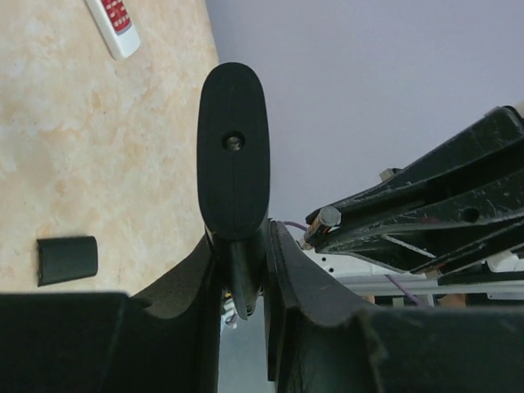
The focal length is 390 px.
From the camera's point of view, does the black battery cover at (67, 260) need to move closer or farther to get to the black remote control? closer
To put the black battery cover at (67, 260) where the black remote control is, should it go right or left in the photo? right
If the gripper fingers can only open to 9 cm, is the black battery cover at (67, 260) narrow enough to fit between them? yes
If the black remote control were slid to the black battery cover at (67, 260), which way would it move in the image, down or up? down
